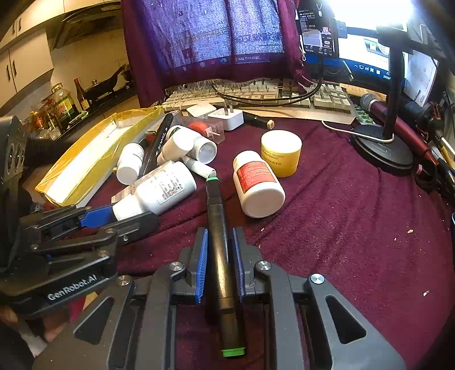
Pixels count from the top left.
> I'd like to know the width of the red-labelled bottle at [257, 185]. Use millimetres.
My estimate is 31 millimeters.
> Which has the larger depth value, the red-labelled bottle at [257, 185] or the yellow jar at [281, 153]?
The yellow jar is further away.
